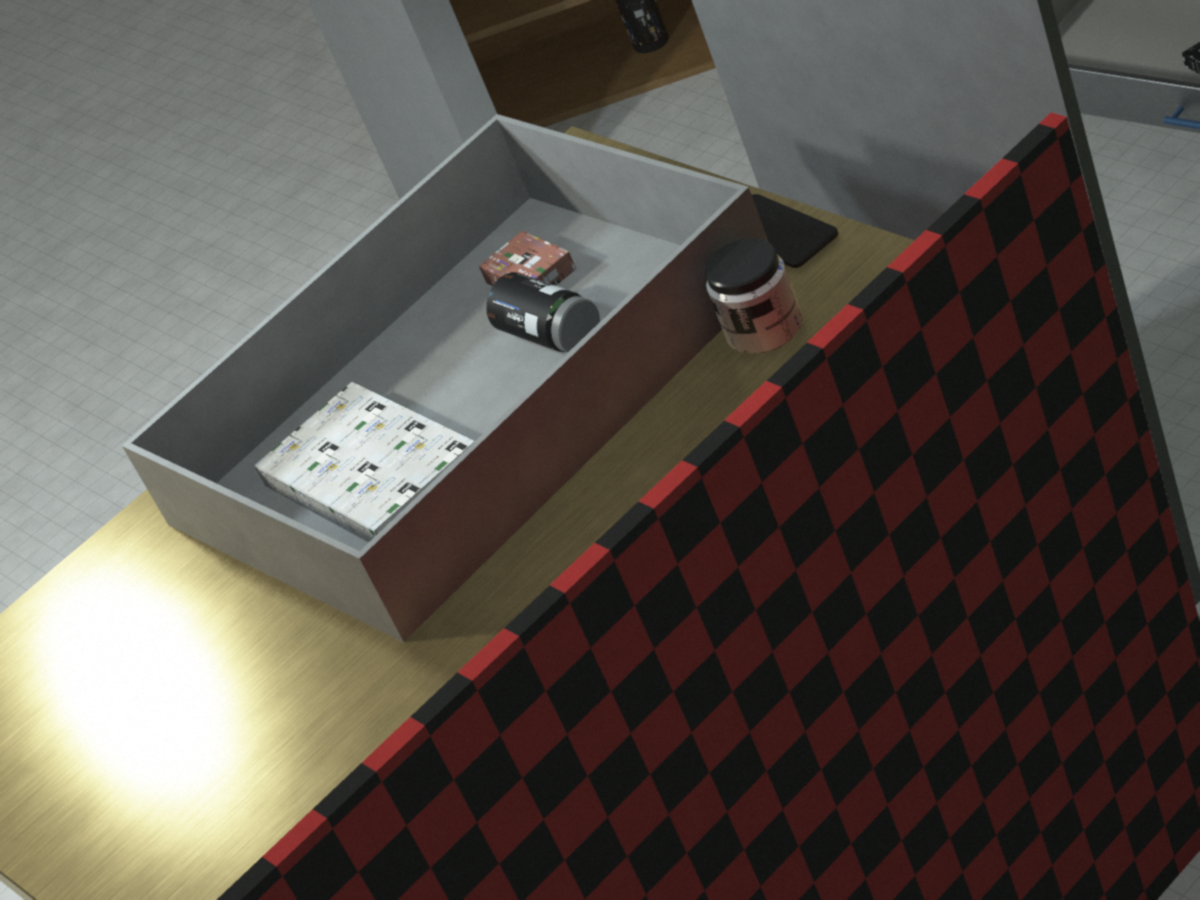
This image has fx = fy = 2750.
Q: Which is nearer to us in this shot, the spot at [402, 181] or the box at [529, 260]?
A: The box at [529, 260].
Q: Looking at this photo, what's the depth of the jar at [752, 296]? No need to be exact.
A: 2.8 m.
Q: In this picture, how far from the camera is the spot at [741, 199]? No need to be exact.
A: 2.9 m.
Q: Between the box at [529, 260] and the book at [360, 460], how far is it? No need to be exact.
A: 0.3 m.
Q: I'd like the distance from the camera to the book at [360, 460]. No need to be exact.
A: 2.9 m.
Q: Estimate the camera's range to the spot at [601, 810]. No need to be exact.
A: 2.5 m.
